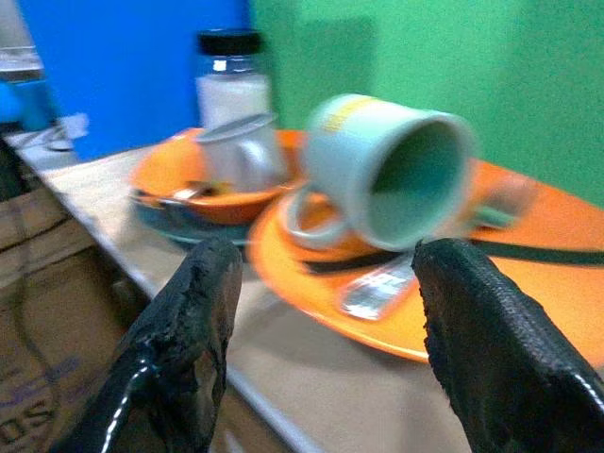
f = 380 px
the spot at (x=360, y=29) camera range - 43 cm
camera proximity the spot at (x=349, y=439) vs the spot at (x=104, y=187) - the spot at (x=349, y=439)
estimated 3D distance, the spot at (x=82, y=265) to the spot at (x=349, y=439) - 57 cm
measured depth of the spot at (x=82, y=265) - 62 cm
